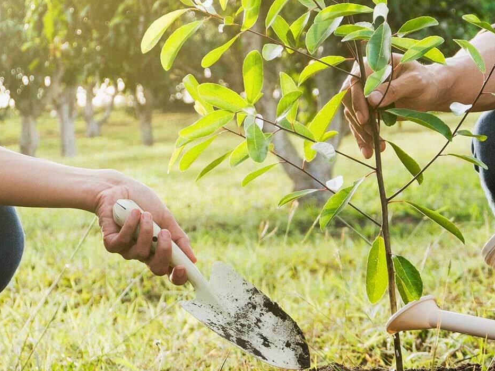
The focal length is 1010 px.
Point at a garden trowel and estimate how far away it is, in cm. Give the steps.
Position in the image: (236, 308)
Edge pixels: (114, 207), (307, 367)
Size in the image = sqrt((307 - 114)**2 + (367 - 207)**2) = 251 px
Physical size ~ 32.4 cm
Depth = focal length * physical size / size in the image = 1010 * 32.4 / 251 = 130.4 cm
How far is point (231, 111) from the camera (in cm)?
112.9
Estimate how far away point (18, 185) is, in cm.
121.5
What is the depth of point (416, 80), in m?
1.247
